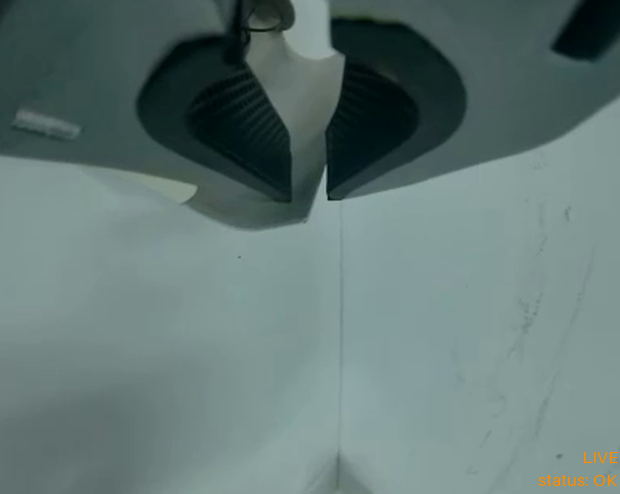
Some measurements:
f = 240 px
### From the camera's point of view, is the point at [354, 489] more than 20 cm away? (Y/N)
Y

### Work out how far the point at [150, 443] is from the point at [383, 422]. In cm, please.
The real-world distance between the point at [150, 443] and the point at [383, 422] is approximately 23.9 cm.

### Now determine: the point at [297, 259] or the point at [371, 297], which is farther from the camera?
Seen from the camera, of the point at [297, 259] and the point at [371, 297] the further one is the point at [371, 297].

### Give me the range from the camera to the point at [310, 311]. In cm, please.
From the lens, the point at [310, 311] is about 20.6 cm away.

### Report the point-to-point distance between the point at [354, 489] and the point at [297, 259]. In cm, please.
The estimated distance from the point at [297, 259] to the point at [354, 489] is 38.0 cm.

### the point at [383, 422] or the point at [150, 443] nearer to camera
Of the point at [383, 422] and the point at [150, 443], the lower depth value goes to the point at [150, 443].

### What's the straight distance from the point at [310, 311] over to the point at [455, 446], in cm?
The Euclidean distance from the point at [310, 311] to the point at [455, 446] measures 20.8 cm.

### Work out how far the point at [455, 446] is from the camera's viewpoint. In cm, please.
The point at [455, 446] is at a depth of 16.6 cm.

